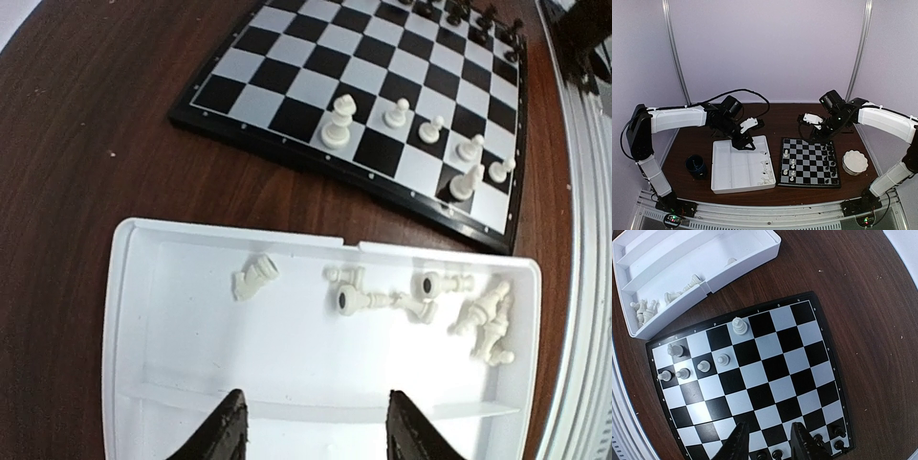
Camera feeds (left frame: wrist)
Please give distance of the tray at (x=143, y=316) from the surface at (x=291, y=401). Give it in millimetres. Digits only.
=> 111
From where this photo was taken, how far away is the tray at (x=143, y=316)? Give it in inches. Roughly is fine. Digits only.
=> 7
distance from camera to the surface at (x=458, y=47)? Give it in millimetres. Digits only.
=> 252
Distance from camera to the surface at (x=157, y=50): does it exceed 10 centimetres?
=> yes
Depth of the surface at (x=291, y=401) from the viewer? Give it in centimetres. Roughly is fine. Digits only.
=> 19
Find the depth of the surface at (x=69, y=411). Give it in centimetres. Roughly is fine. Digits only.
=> 17
